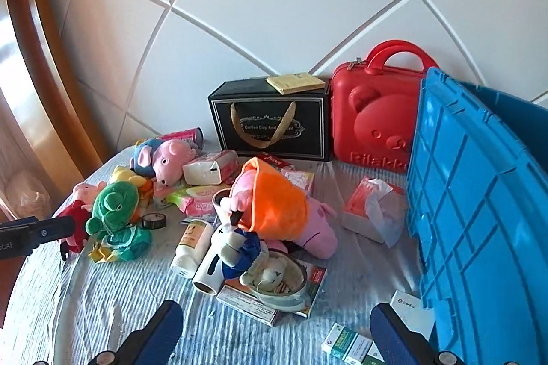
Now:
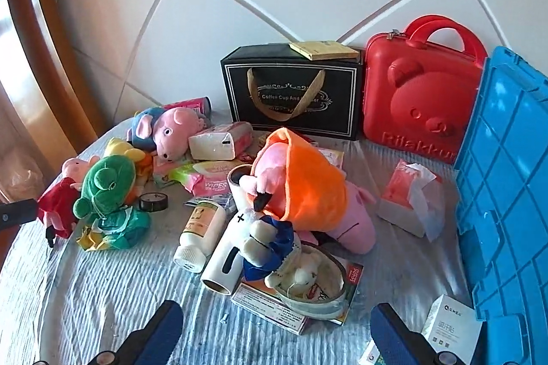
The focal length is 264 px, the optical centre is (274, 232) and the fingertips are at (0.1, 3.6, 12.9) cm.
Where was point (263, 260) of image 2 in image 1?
[236, 261]
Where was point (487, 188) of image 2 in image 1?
[425, 194]
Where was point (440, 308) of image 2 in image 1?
[394, 302]
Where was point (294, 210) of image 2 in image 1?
[259, 223]
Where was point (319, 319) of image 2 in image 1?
[287, 312]
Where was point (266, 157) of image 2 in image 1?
[240, 182]
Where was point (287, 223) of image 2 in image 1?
[253, 233]
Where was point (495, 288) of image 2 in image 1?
[433, 279]
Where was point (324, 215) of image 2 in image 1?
[287, 226]
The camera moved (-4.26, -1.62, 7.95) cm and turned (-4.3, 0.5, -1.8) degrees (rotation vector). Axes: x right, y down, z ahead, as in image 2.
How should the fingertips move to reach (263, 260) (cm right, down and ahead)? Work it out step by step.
Same point in image 1: (236, 261)
Lens distortion: small
Without the rotation = (236, 261) rotated by (4.3, -0.5, 1.8) degrees = (233, 240)
Parallax in x = 233 - 263 = -30 px
Pixels from centre = 233 - 274 = -41 px
Depth = (focal length · move right - pixels from centre · move ahead) / parallax = (264 · (-4.26) - (-41) · 7.95) / (-30) = (-1124.64 - (-325.95)) / (-30) = -798.69 / (-30) = 26.6 cm
Right of the camera = (x - centre x) · depth / focal length = (263 - 274) · 26.6 / 264 = -1.1 cm
Down from the camera = (y - centre y) · depth / focal length = (260 - 232) · 26.6 / 264 = 2.8 cm
From the fingertips = (right, down, depth) - fingertips = (-1.1, 2.8, 26.6) - (0.1, 3.6, 12.9) = (-1.2, -0.8, 13.7) cm
Between the fingers? no
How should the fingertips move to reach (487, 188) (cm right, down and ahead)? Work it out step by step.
Same point in image 1: (425, 194)
Lens distortion: too large to triangulate
Estimated depth ≈ 22.1 cm
Right of the camera ≈ 24.0 cm
Down from the camera ≈ -4.9 cm
From the fingertips = (right, down, depth) - fingertips = (24.0, -4.9, 22.1) - (0.1, 3.6, 12.9) = (23.9, -8.5, 9.2) cm
Between the fingers? no
